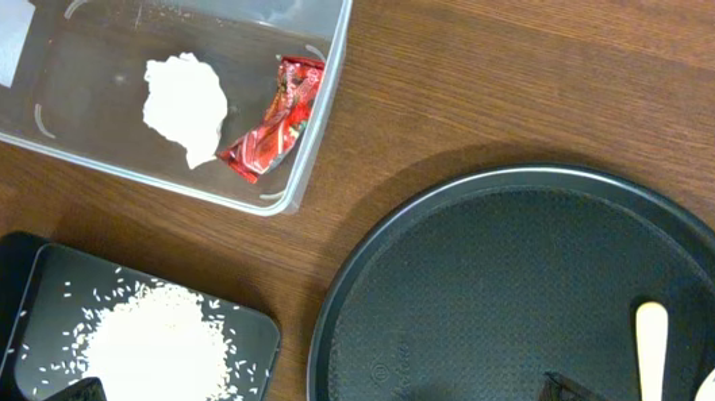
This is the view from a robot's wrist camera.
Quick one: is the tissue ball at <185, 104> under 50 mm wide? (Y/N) N
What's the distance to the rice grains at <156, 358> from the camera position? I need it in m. 0.401 m
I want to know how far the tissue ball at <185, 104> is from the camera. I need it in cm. 38.8 cm
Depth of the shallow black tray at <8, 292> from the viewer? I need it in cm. 40.7 cm
